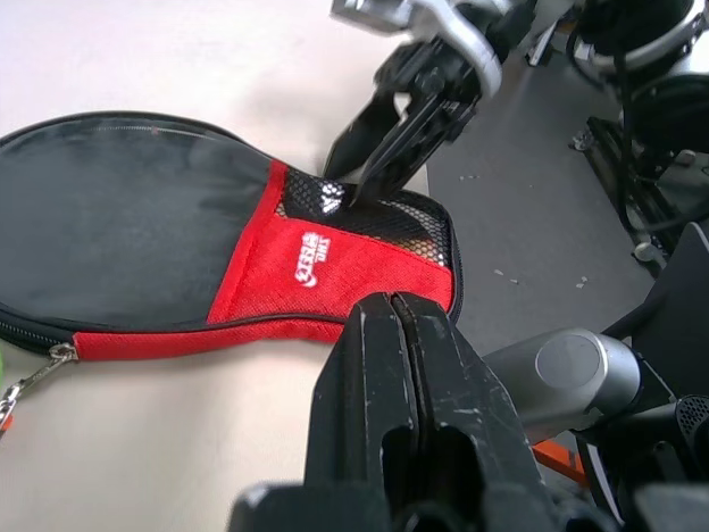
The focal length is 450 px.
Quick check: how far is point (310, 115) from point (184, 518) (centimeters)? Round it. Tell me briefly.
=> ~31 cm
How do point (184, 518) and point (247, 183) compare, which is closer to the camera? Tell me briefly.
=> Point (184, 518), it seems.
Can you tell how far point (93, 154) is from the camera (centimeters)? Round it. Tell me briefly.
=> Its depth is about 27 cm.
Where along the depth axis is point (310, 115), counting from the camera (centimeters)? Round it. Tell me briefly.
=> Approximately 37 cm.
What is the direct line distance between point (93, 154) and point (325, 309) (centimeters)? Round it. Tell me briefly.
=> I'd say 18 cm.
Work out how far point (191, 216) is from the camera's viewpoint. Use centimeters. Round it. Tell me briefly.
=> Approximately 25 cm.
Based on this photo, what's the distance between point (191, 216) and point (247, 183) (centimeters)? Round it. Tell me briefly.
=> I'd say 4 cm.
